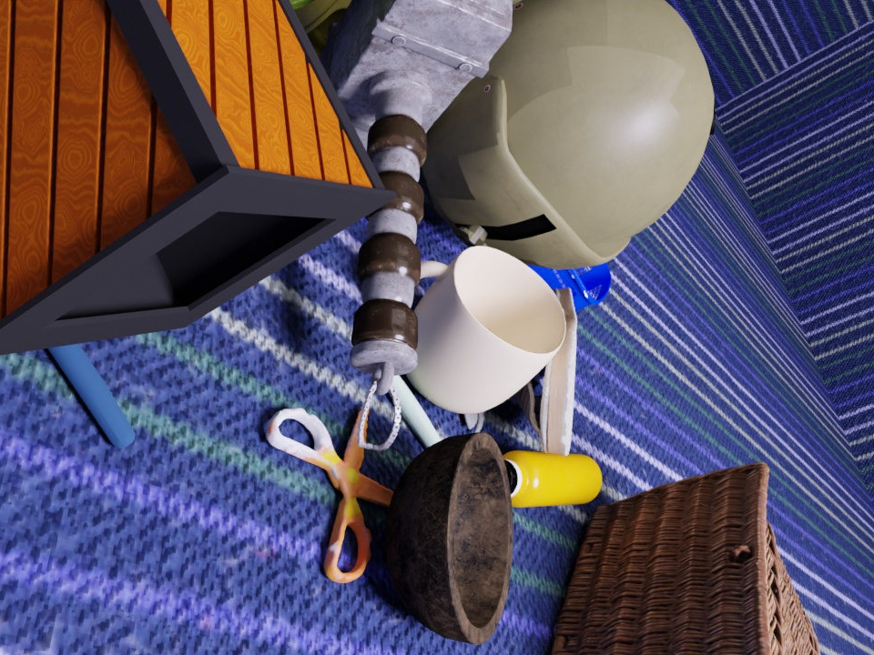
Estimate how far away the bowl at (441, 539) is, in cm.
50.1
